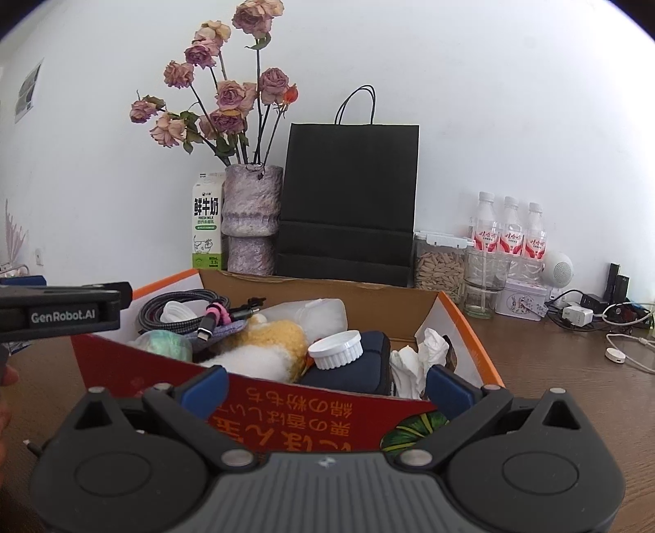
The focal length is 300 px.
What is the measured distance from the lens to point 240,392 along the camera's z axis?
16.2 centimetres

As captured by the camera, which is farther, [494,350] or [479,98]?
[479,98]

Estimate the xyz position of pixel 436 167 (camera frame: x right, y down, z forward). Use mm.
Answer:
(233, -278, 587)

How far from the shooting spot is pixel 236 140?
529 millimetres

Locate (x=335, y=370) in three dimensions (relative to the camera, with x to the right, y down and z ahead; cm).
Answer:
(0.5, 5.3, 21.5)

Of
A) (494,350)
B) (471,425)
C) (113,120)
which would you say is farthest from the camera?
(113,120)

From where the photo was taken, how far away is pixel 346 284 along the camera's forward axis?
0.37 meters

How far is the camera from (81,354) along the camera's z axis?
190 millimetres

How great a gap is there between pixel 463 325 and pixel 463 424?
203 mm

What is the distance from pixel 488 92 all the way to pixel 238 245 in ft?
2.20

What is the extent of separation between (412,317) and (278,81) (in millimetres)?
461

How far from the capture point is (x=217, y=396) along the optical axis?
0.364ft

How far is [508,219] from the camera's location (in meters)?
0.55

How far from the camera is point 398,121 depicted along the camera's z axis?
57.6 centimetres

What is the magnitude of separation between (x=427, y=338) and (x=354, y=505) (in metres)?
0.22

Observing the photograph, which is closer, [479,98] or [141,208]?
[479,98]

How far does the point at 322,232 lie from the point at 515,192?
0.44 meters

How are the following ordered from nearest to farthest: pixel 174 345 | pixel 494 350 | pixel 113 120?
pixel 174 345 < pixel 494 350 < pixel 113 120

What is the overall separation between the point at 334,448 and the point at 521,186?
26.29 inches

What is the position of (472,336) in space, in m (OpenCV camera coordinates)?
(0.115, 0.032, 0.222)

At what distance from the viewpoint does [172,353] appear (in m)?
0.21

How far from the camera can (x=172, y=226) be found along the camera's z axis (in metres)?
0.76
